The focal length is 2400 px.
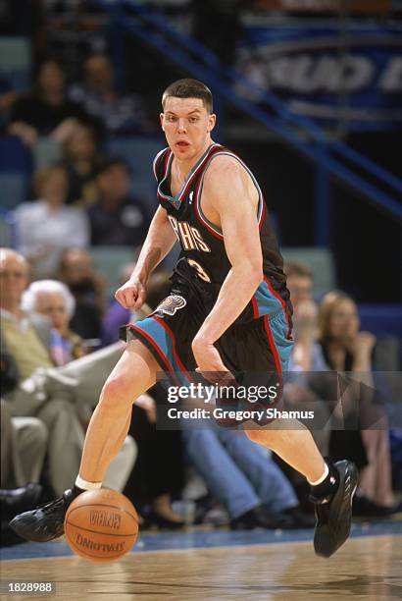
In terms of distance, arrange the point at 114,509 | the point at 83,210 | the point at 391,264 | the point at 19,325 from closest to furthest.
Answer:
the point at 114,509
the point at 19,325
the point at 83,210
the point at 391,264

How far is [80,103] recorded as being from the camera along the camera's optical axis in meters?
21.1

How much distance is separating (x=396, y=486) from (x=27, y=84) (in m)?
7.86

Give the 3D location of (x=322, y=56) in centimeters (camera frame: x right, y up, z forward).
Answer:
(114, 229, 2253)

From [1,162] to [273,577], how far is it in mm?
10822

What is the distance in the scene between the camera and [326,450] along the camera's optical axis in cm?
1371

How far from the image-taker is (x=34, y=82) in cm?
2158

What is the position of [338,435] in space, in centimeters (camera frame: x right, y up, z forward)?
(81, -80, 1417)

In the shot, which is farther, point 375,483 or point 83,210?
point 83,210

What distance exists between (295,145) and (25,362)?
8.48 m

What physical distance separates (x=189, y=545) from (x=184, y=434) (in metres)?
1.76

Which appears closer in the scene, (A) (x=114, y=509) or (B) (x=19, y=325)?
(A) (x=114, y=509)

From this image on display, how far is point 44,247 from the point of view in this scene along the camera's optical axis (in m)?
17.9

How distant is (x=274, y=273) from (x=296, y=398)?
14.0ft

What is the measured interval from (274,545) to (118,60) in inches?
449

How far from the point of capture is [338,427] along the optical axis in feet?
44.6

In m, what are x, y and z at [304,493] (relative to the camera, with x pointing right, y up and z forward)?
(0.61, -1.14, 14.21)

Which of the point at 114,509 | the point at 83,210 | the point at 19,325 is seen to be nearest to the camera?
the point at 114,509

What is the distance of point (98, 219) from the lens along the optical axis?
18969 mm

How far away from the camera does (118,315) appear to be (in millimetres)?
14328

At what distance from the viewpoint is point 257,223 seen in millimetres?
8945

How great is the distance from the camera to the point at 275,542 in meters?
12.2
